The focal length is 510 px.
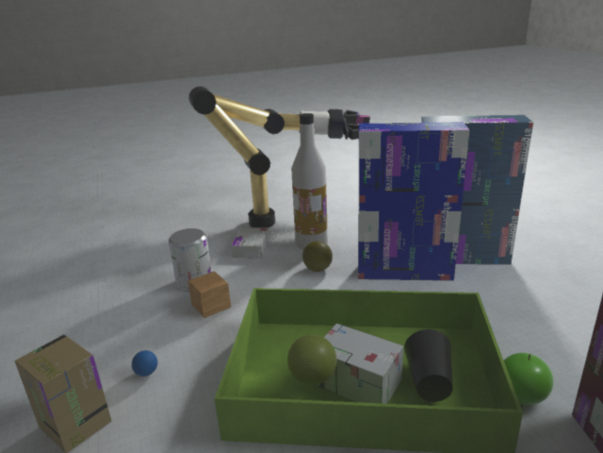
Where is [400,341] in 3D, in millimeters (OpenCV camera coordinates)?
(167, 192, 845)

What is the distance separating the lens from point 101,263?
3.733ft

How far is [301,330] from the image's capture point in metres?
0.882

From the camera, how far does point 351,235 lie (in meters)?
1.209

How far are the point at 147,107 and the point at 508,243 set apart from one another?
2.107 metres

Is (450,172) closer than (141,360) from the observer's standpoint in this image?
No

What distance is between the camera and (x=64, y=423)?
0.659m

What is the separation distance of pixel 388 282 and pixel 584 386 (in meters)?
0.418

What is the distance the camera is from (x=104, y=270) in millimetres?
1110

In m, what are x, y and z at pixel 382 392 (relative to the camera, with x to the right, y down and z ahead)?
(0.111, 0.226, 0.691)

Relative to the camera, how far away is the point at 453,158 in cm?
89.9

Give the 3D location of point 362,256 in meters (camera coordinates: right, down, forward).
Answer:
(0.121, 0.059, 1.005)

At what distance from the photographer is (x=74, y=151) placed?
194.9cm

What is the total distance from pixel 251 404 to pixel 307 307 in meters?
0.261

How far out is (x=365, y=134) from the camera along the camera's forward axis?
0.897 meters

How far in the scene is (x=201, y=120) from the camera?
2315 mm

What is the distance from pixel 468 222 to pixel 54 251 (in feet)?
3.098

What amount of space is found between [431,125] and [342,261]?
1.150 feet

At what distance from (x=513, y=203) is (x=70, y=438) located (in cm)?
85.7
